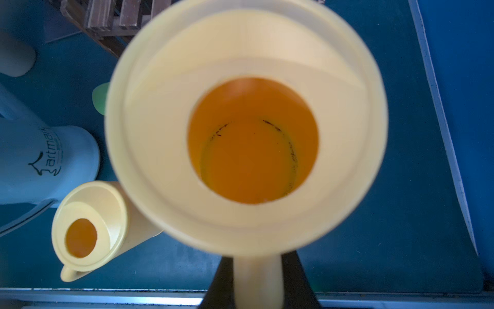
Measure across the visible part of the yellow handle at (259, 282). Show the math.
Physical size ≈ 1.8 cm
Opposite edges: (233, 284), (282, 281)
Size in the image = √((282 − 233)² + (284 − 281)²) = 49 px
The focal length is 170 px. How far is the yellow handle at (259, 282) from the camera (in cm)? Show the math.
Depth = focal length × physical size / size in the image = 170 × 1.8 / 49 = 6.2 cm
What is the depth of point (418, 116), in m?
0.322
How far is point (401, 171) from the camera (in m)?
0.307
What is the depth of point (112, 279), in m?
0.306
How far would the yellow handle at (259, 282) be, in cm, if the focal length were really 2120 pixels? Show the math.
Depth = focal length × physical size / size in the image = 2120 × 1.8 / 49 = 77.9 cm
